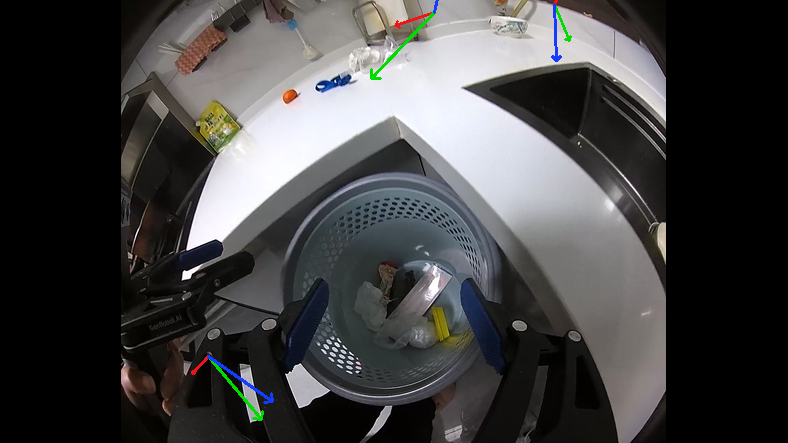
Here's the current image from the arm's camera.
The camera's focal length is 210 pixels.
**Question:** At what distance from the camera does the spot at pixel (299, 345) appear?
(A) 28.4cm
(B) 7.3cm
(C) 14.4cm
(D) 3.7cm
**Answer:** (B) 7.3cm

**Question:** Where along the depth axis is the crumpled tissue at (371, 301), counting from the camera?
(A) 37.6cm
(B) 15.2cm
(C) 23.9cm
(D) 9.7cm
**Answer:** (A) 37.6cm

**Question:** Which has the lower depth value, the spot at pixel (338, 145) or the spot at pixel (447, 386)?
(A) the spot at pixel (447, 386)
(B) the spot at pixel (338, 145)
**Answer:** (A) the spot at pixel (447, 386)

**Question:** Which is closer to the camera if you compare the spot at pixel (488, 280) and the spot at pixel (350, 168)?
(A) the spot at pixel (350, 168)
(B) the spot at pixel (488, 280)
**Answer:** (B) the spot at pixel (488, 280)

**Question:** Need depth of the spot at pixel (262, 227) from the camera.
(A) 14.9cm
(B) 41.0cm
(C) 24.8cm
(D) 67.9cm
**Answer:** (C) 24.8cm

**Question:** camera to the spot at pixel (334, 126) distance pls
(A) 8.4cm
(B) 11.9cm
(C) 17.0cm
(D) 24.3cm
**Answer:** (D) 24.3cm

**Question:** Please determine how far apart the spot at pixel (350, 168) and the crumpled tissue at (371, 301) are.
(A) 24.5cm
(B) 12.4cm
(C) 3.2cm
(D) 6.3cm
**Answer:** (A) 24.5cm

